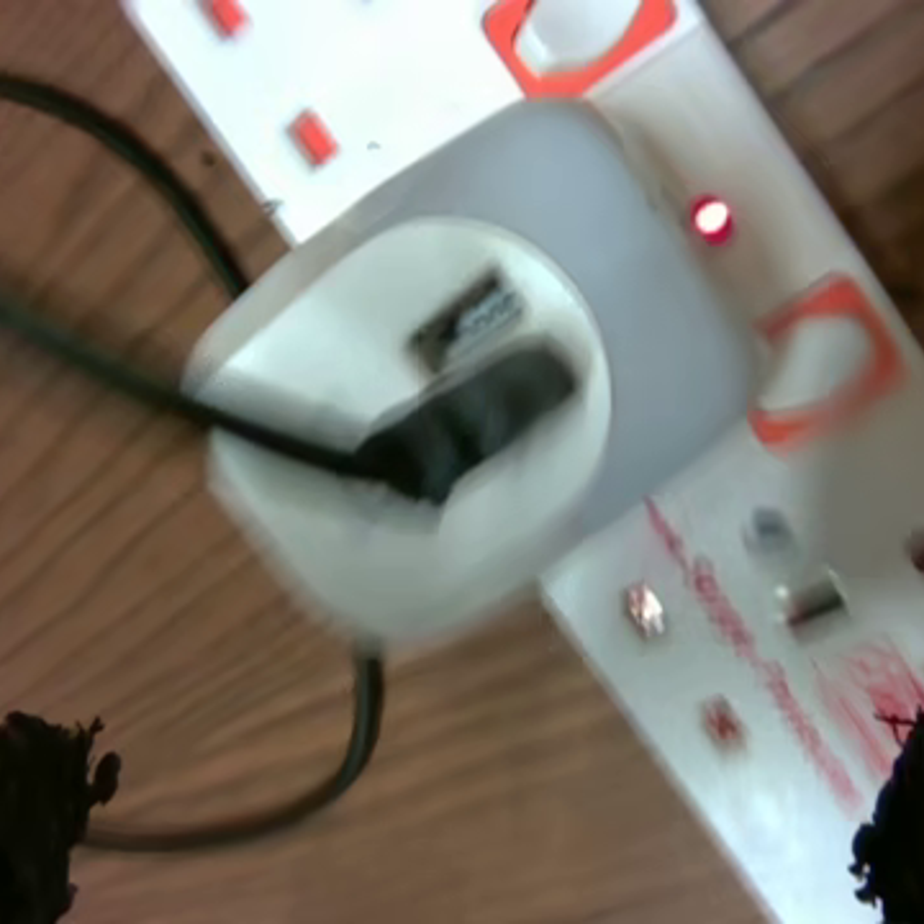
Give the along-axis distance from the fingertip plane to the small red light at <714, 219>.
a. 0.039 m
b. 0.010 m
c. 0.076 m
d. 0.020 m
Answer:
a. 0.039 m
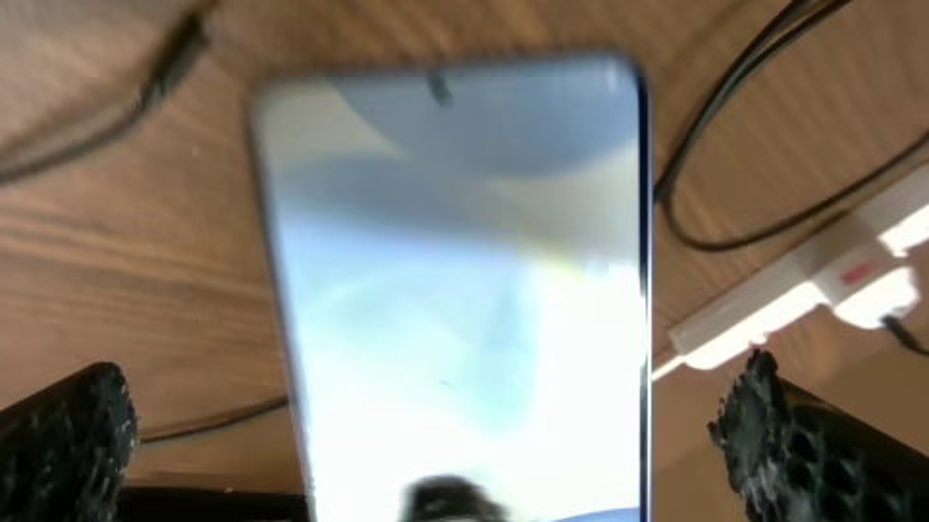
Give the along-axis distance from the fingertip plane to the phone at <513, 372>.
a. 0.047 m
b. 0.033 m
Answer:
b. 0.033 m
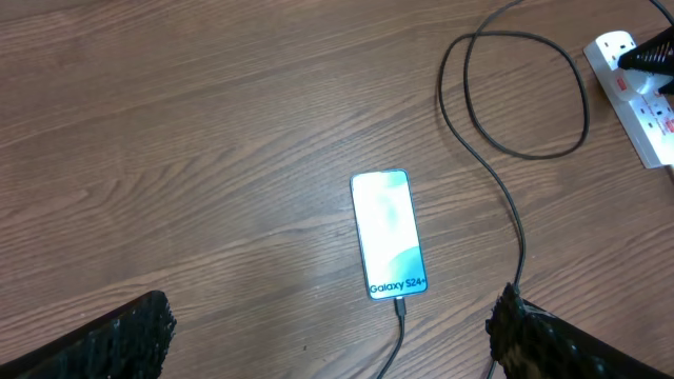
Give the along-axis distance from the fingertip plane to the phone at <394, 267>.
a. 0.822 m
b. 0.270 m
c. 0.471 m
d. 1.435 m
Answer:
b. 0.270 m
